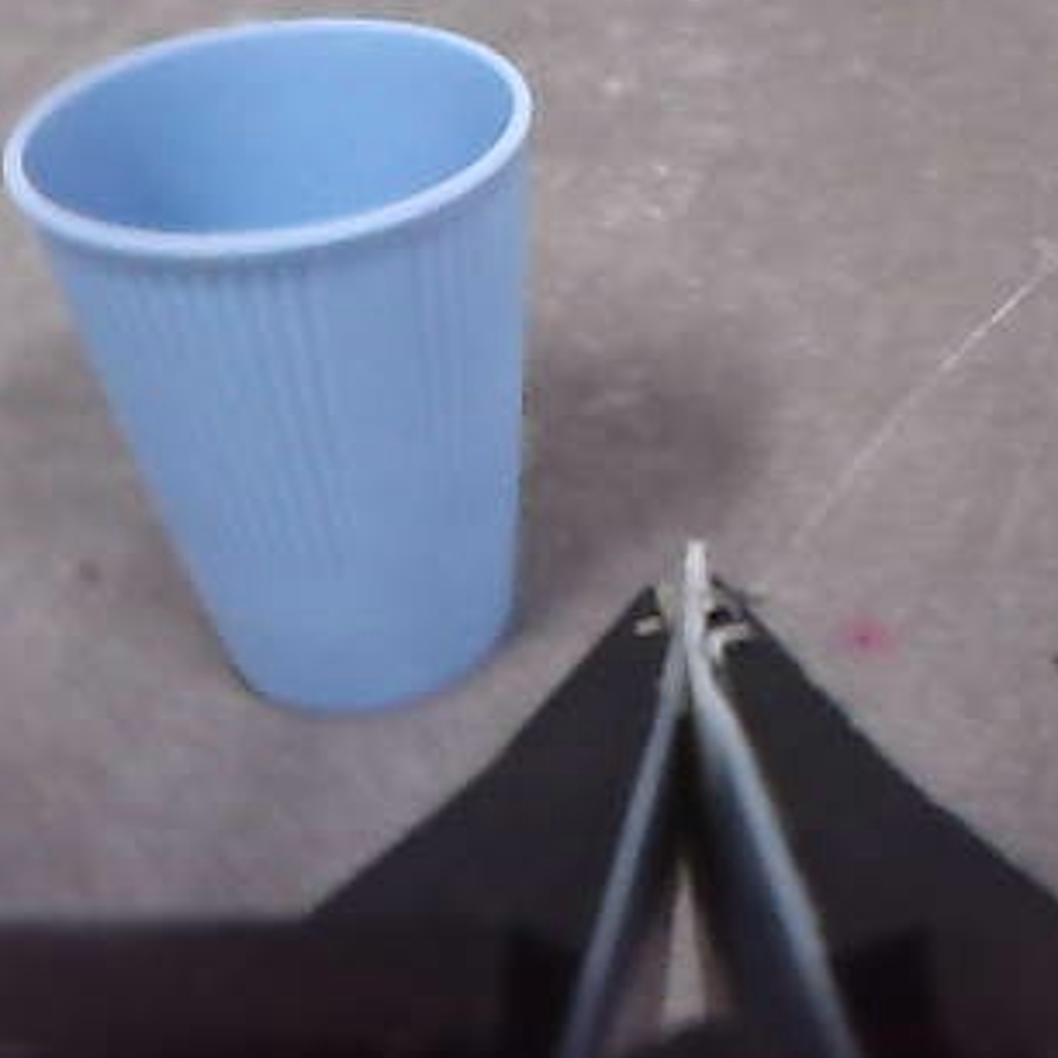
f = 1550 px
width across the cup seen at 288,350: 2.8 inches
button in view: false
